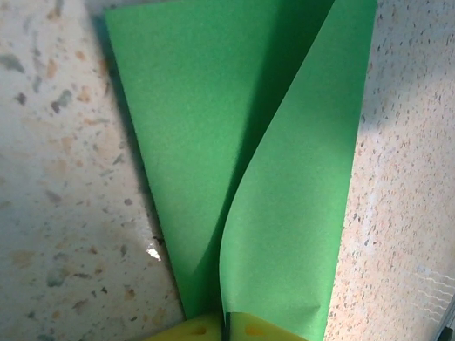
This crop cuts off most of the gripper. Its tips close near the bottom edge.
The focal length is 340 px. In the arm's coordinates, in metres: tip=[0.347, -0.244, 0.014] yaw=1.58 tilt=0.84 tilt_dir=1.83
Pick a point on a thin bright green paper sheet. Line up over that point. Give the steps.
Thin bright green paper sheet: pixel (208, 65)
Where the gripper would land: (216, 325)
Gap right in the picture: about -0.005 m
Gap up in the picture: about 0.067 m
Picture right, in the arm's axes = (cos(yaw), sin(yaw)) = (cos(1.58), sin(1.58)) = (-0.009, 1.000)
Picture up, in the arm's axes = (-sin(yaw), cos(yaw)) = (-1.000, -0.009)
Move = gap right * picture right + gap up * picture up = -0.005 * (-0.009, 1.000) + 0.067 * (-1.000, -0.009) = (-0.067, -0.006) m
Target = tip + move = (0.347, -0.244) + (-0.067, -0.006) = (0.280, -0.250) m
Distance to move = sqrt((-0.067)^2 + (-0.006)^2) = 0.067 m
Lined up to begin with (within 0.02 m)? 0.067 >= 0.02, so no
